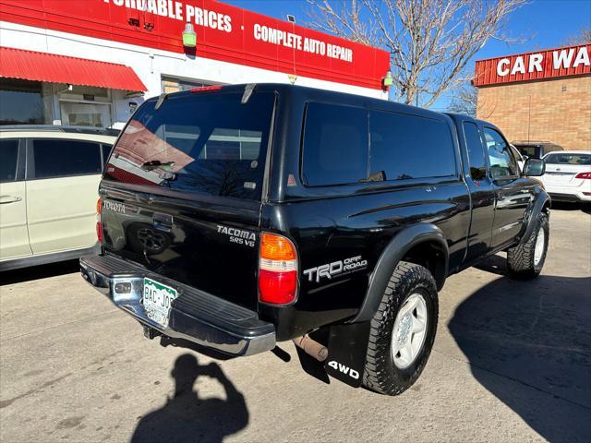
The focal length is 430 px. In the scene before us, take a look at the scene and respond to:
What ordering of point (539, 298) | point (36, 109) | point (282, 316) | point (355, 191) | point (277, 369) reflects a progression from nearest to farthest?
point (282, 316) < point (355, 191) < point (277, 369) < point (539, 298) < point (36, 109)

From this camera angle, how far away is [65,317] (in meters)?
4.15

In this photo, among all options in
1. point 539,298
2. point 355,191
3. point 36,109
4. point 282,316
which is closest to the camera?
point 282,316

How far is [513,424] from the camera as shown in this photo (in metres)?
2.62

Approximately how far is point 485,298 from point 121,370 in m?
3.76

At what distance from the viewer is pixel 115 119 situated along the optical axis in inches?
383

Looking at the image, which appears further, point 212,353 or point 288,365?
point 288,365

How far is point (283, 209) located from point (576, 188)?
11.1m

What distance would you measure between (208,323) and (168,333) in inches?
16.7

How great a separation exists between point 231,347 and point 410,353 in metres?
1.51

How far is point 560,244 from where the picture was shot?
7559 millimetres

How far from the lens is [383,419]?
8.75 ft

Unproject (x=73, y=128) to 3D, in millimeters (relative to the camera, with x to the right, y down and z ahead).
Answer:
(-2763, -1155, 5320)

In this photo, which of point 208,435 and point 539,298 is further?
point 539,298

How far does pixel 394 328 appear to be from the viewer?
277 centimetres

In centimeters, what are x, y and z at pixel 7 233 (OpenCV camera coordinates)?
(-311, 13, 462)

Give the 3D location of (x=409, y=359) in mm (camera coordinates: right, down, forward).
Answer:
(808, 978, 3029)

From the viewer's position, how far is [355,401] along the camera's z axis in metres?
2.87

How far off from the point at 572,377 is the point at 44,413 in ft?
12.0

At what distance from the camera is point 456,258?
3.69 metres

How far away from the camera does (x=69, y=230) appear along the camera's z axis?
5031 mm

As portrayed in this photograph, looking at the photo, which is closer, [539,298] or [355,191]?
[355,191]

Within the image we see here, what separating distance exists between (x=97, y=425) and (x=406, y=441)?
1.84 m
